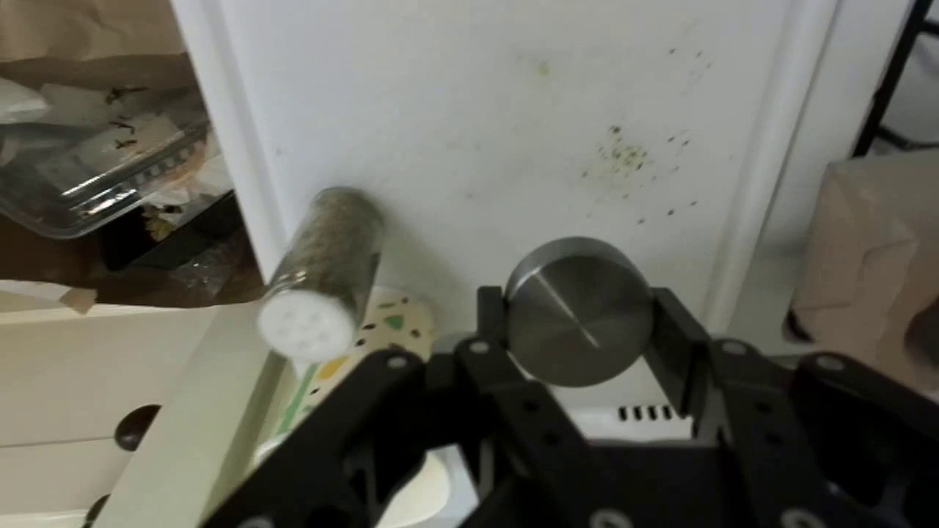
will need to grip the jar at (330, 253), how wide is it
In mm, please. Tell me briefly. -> Width-wise, the jar at (330, 253) comes in at 41 millimeters.
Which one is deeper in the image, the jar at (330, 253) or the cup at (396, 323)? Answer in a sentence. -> Looking at the cup at (396, 323) and the jar at (330, 253), the one further back is the cup.
